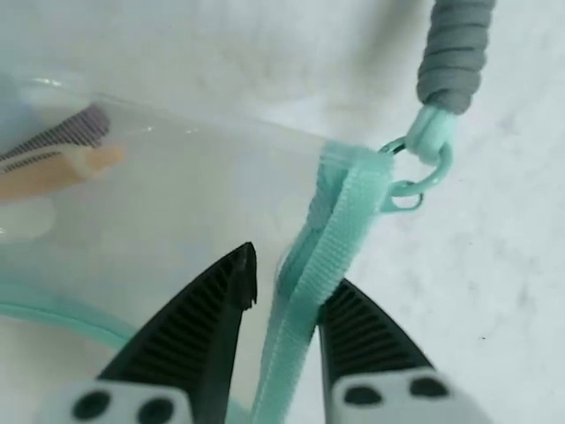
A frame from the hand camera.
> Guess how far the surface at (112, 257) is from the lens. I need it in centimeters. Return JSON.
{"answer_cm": 17.4}
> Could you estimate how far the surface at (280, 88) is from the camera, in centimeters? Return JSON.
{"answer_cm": 14.7}
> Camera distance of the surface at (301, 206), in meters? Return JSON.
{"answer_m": 0.178}
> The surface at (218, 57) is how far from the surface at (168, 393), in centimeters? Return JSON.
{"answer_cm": 11.2}
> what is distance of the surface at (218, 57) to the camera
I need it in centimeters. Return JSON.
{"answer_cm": 14.2}
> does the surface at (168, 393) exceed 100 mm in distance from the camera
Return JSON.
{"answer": false}
